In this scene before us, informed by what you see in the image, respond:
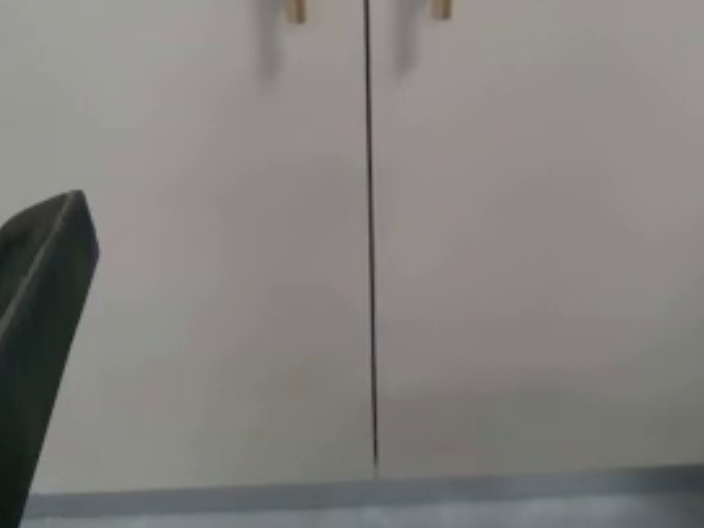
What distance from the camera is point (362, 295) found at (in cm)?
63.4

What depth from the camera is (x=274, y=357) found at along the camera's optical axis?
0.671 metres

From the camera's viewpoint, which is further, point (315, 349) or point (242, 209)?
point (315, 349)

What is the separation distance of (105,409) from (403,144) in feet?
1.120

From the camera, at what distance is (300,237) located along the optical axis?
0.597 m

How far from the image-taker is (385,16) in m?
0.495

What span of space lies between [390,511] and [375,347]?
0.262m

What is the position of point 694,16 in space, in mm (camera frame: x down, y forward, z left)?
(-148, 505, -205)

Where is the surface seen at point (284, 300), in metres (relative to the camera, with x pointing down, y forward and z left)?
(0.027, 0.634, 0.051)

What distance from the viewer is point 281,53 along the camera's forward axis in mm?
507

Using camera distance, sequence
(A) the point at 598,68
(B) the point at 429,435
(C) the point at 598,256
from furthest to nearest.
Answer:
(B) the point at 429,435, (C) the point at 598,256, (A) the point at 598,68

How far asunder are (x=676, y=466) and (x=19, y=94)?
70.4 cm

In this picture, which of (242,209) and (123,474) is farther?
(123,474)

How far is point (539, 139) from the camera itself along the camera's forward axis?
55.4 centimetres

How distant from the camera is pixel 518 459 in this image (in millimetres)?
769

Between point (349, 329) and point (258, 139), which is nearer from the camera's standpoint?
point (258, 139)

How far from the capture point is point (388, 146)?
553 mm

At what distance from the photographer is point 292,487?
0.835m

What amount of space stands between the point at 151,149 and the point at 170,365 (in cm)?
19.9

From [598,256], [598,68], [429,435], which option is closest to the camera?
[598,68]

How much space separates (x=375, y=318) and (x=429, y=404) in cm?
11.2

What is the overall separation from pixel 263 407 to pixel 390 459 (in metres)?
0.134

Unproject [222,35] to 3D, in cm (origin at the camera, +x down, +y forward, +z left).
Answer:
(-13.5, 49.7, 7.7)
